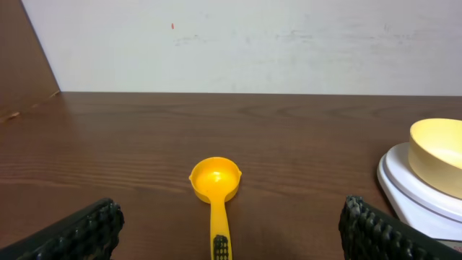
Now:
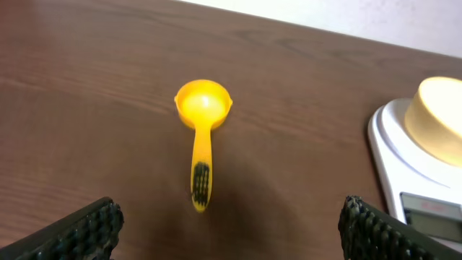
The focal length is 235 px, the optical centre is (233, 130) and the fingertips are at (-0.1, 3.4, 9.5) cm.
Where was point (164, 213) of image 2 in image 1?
out of view
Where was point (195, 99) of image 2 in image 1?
[207, 175]
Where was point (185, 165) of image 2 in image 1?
[204, 240]
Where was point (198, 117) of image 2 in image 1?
[212, 191]
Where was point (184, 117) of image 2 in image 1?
[199, 194]
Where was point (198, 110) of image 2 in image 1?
[211, 185]
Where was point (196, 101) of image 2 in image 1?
[209, 177]
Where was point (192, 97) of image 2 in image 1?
[204, 174]
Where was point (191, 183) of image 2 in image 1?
[212, 256]
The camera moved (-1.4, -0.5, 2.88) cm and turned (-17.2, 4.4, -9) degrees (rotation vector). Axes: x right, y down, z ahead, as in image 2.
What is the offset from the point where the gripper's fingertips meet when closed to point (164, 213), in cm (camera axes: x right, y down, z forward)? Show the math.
In image 1: out of view, so can't triangulate
Depth by eye ≈ 21.4 cm
Right of the camera = (x − centre x) × depth ÷ focal length = (164 − 233) × 21.4 ÷ 235 = -6.3 cm
Down from the camera = (y − centre y) × depth ÷ focal length = (213 − 130) × 21.4 ÷ 235 = 7.6 cm
From the fingertips = (right, down, depth) − fingertips = (-6.3, 7.6, 21.4) − (-0.1, 3.4, 9.5) = (-6.2, 4.2, 11.9) cm
If I closed now, would that point be between the fingertips? no
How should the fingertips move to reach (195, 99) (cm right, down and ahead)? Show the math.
In image 1: (207, 175)
Lens distortion: small
Without the rotation = (207, 175) rotated by (17.2, -4.4, 9) degrees = (188, 98)
Disparity in x = 188 − 195 = -7 px, too small to triangulate
Depth by eye ≈ 29.5 cm
Right of the camera = (x − centre x) × depth ÷ focal length = (195 − 233) × 29.5 ÷ 235 = -4.8 cm
Down from the camera = (y − centre y) × depth ÷ focal length = (99 − 130) × 29.5 ÷ 235 = -3.9 cm
From the fingertips = (right, down, depth) − fingertips = (-4.8, -3.9, 29.5) − (-0.1, 3.4, 9.5) = (-4.7, -7.3, 20.0) cm
If I closed now, would that point be between the fingertips? no
